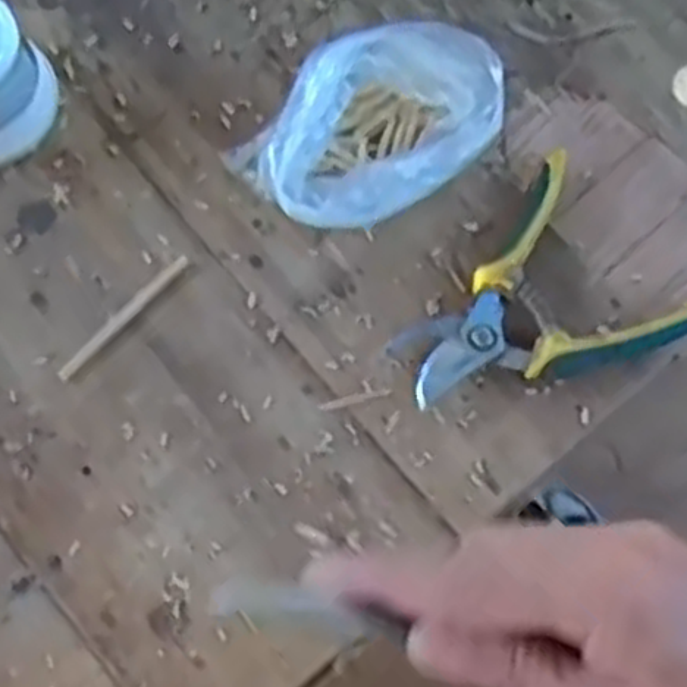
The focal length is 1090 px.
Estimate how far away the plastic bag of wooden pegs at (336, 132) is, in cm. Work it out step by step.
Edges: (462, 29), (298, 222)
Physical size ~ 15.2 cm
Size in pixels = sqrt((462 - 298)**2 + (222 - 29)**2) = 253 px
Distance = focal length * physical size / size in pixels = 1090 * 15.2 / 253 = 65.5 cm
